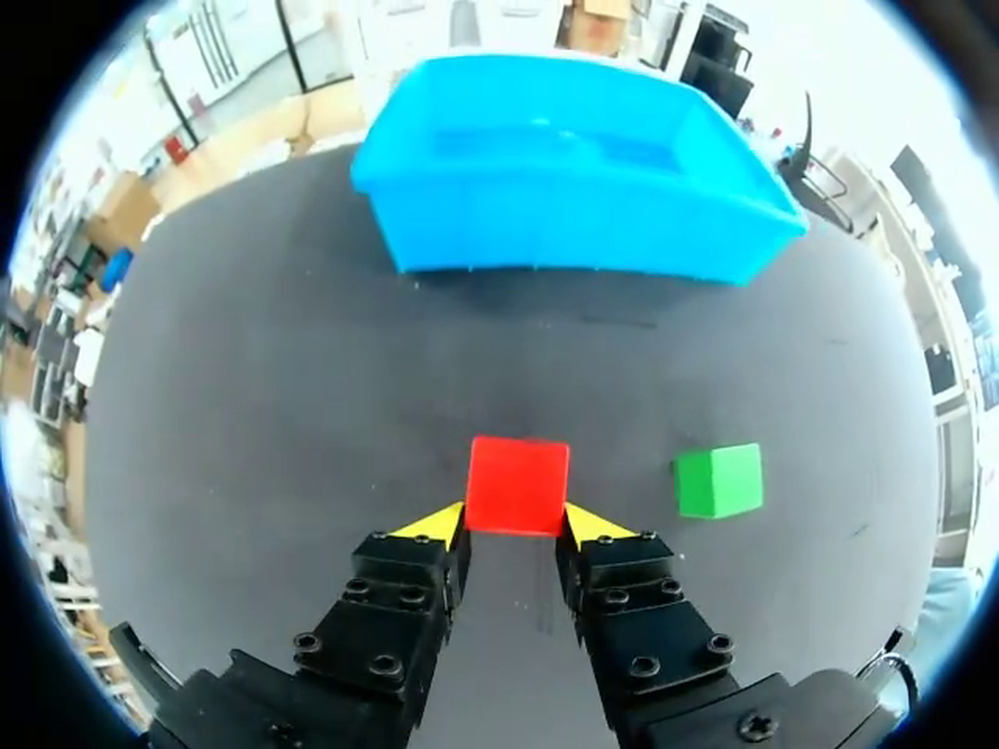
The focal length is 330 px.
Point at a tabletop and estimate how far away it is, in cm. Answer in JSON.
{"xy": [283, 470], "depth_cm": 13.0}
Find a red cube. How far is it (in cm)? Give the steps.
Location: (515, 486)
Opposite edges: (466, 483), (567, 491)
Apparent span = sqrt((567 - 466)^2 + (491 - 483)^2) = 101 px
True span: about 3.6 cm
Depth = focal length * true span / apparent span = 330 * 3.6 / 101 = 11.8 cm
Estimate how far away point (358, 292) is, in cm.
16.1
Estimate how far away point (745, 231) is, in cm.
12.5
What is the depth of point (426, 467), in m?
0.136
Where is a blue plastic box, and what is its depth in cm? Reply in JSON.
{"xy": [562, 234], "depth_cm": 14.3}
